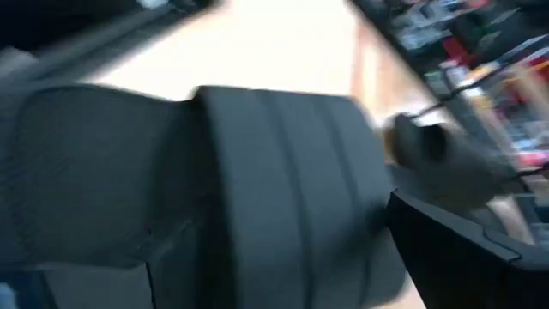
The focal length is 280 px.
1. For my depth test, please say which of the point at (332, 103) and the point at (281, 173) is the farther object.
the point at (332, 103)
2. Check if the point at (260, 83) is closer to camera than the ribbed strap seen at (283, 189). (yes/no)
no
3. Give me the depth of the point at (69, 219). No need to be exact. Don't use digits.
eight centimetres
